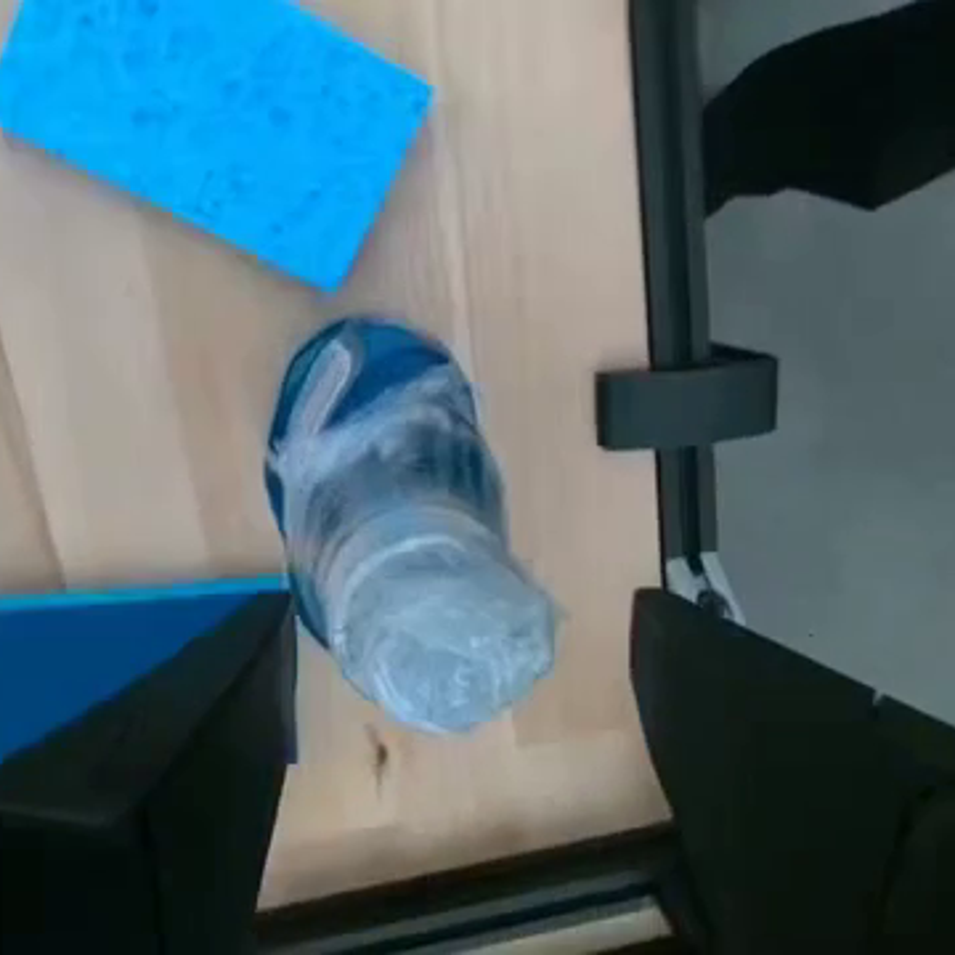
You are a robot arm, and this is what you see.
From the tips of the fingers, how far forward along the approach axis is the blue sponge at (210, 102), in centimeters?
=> 15
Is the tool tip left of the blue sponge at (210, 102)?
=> nope
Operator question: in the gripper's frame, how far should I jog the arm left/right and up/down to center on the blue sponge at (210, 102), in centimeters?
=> left by 6, then up by 7
